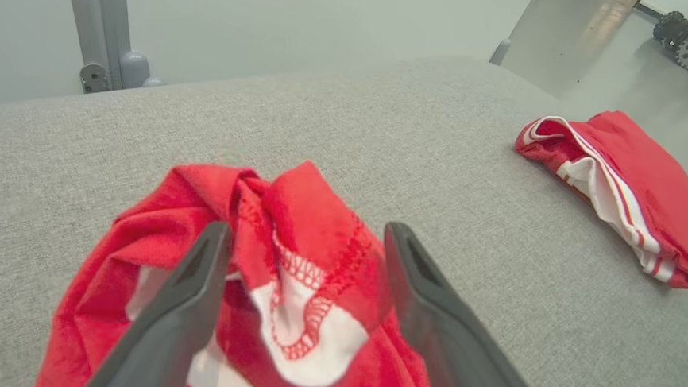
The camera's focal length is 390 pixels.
Say the depth of the folded garment located at 620,186.
Options: 20 cm | 33 cm
33 cm
As seen in the photo, which lies farther from the camera: the spot at 168,193 or the spot at 612,18?
Options: the spot at 168,193 | the spot at 612,18
the spot at 612,18
Give me the range from the camera to the spot at 461,120.
Options: 111 cm | 41 cm | 183 cm | 67 cm
41 cm
Say how far the spot at 178,87 is from the folded garment located at 620,186.
Options: 74 cm | 38 cm
38 cm
depth of the spot at 116,130
Options: 26 cm | 18 cm | 12 cm | 37 cm
26 cm
